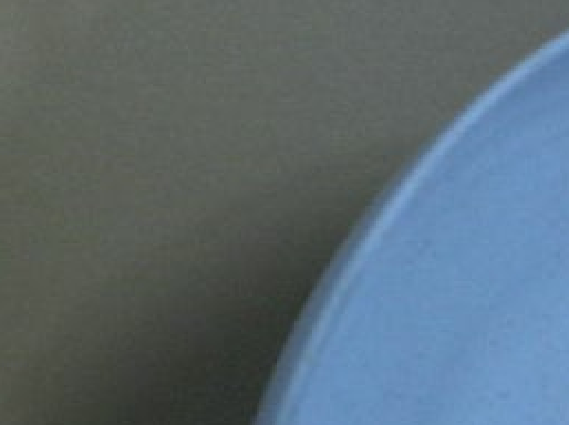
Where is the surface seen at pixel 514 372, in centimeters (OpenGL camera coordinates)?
(4.2, -3.0, -20.3)

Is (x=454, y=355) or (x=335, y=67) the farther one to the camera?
(x=335, y=67)

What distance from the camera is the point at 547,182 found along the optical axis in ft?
0.66

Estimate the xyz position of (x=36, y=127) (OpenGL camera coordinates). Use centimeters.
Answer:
(-4.9, 1.7, -20.0)

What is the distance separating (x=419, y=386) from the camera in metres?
0.19

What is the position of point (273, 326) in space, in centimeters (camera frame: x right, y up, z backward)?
(-0.3, -2.4, -21.9)

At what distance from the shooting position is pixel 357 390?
181 millimetres

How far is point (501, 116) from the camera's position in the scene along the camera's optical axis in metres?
0.19

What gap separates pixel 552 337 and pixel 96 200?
92 millimetres

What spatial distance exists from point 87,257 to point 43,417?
0.03 meters

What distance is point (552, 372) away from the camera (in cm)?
20.7

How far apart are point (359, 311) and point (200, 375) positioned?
0.161 ft

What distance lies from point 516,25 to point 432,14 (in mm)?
21

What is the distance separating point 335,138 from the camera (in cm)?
22.4

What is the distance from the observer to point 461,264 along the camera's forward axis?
19.2 centimetres

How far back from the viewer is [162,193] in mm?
210

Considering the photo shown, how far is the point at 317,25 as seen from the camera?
0.728 feet

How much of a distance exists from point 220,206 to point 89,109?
0.111 ft
